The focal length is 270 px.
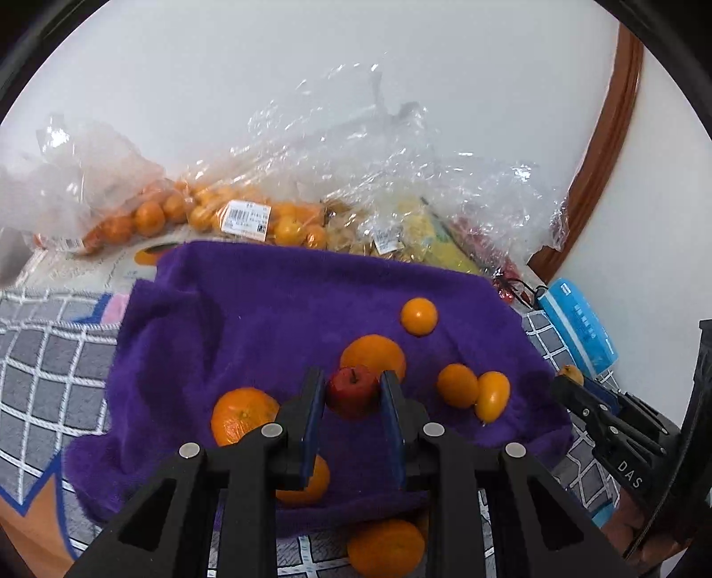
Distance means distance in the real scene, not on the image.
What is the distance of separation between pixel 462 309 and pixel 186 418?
28.0 cm

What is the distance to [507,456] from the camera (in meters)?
0.061

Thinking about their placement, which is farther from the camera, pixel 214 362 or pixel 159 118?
pixel 159 118

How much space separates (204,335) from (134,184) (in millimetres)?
174

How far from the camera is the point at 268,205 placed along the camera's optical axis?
0.271m

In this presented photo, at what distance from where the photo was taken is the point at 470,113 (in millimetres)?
310

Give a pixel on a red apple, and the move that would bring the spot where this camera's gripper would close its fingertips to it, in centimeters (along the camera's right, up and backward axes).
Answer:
[354,389], offset (0.2, 0.1, 1.9)

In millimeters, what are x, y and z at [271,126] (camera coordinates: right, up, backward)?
(-86, 196, -237)

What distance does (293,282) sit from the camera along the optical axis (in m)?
0.238

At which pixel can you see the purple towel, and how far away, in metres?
(249, 320), 0.204 metres

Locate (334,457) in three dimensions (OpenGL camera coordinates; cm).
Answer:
(-1.0, -9.1, -14.9)

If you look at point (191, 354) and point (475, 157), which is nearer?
point (191, 354)

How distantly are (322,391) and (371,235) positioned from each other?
0.738 feet

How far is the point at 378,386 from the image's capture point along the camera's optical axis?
0.117m

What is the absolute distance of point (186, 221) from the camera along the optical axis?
0.278 metres

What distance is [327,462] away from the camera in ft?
0.477

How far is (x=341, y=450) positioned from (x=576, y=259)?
67.0 centimetres

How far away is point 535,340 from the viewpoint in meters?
0.304

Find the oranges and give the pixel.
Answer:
(373,356)

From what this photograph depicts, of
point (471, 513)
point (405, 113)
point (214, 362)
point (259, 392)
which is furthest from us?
point (405, 113)
